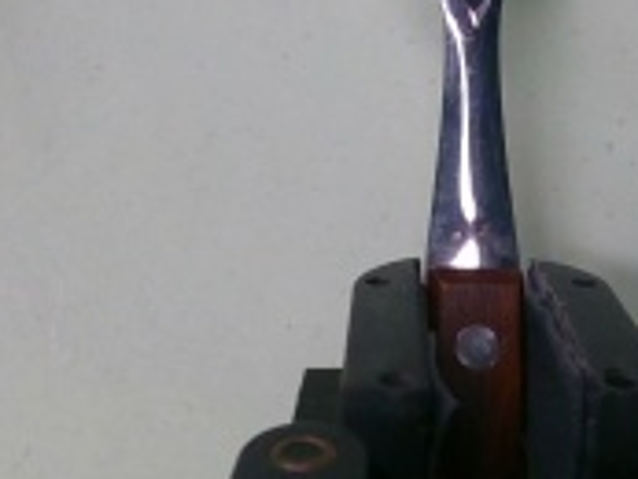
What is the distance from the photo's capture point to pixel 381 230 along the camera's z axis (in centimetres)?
13.3

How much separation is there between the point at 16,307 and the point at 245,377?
2.95 inches

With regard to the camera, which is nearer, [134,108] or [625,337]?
[625,337]

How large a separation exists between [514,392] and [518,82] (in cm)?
4.9

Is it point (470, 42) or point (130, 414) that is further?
point (130, 414)

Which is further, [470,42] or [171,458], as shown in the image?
[171,458]

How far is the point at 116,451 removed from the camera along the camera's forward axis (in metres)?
0.16

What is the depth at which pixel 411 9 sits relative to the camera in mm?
137

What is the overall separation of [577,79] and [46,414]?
0.13 meters

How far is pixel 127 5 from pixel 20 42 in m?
0.04

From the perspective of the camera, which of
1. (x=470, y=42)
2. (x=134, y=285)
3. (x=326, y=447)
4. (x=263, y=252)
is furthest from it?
(x=134, y=285)

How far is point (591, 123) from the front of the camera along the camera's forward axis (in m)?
0.11

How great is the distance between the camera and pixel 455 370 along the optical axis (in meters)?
0.09

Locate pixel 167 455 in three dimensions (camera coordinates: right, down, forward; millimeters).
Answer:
(-28, 41, 154)

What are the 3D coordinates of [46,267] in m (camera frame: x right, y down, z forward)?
(-0.061, 0.007, 0.190)

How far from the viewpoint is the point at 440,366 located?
0.09m

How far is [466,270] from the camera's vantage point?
0.09 m

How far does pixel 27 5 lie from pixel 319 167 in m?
0.12

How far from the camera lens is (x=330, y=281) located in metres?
0.14

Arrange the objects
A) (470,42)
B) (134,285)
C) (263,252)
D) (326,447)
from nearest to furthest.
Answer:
(326,447) → (470,42) → (263,252) → (134,285)

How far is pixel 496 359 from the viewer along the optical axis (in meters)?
0.09

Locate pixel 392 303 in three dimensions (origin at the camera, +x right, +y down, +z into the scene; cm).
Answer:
(0.8, 0.7, 8.7)

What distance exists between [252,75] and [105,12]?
2.18 inches
